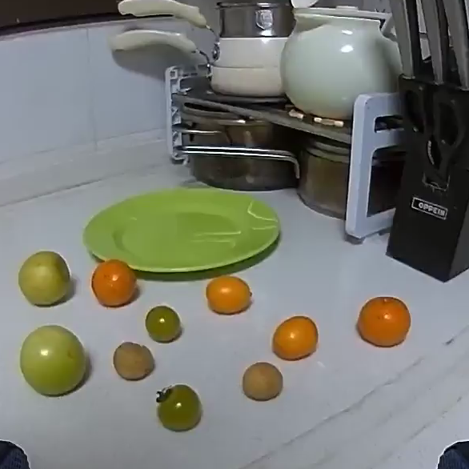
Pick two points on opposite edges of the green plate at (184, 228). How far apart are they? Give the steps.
True size ≈ 22.1 cm
Opposite edges: (85, 230), (279, 230)
Apparent size = 279 - 85 = 194 px
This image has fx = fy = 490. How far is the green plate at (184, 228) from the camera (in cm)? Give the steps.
Depth = focal length × true size / apparent size = 490 × 22.1 / 194 = 55.8 cm
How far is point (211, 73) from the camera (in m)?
0.669
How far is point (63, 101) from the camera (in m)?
0.678
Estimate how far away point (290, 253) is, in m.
0.531
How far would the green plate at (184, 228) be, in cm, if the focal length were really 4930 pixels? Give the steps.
Depth = focal length × true size / apparent size = 4930 × 22.1 / 194 = 561.6 cm
